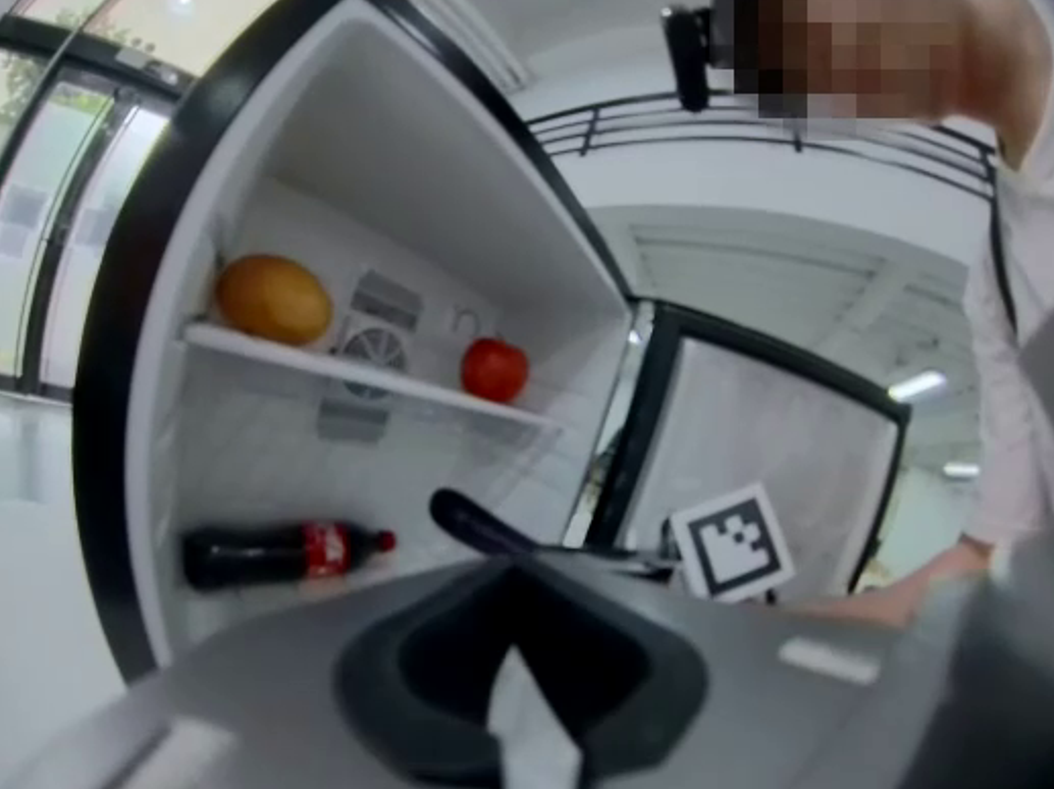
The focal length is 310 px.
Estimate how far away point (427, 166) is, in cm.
17.5
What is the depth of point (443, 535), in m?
0.467
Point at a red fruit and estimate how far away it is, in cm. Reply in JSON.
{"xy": [494, 372], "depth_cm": 32.7}
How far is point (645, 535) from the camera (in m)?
0.323
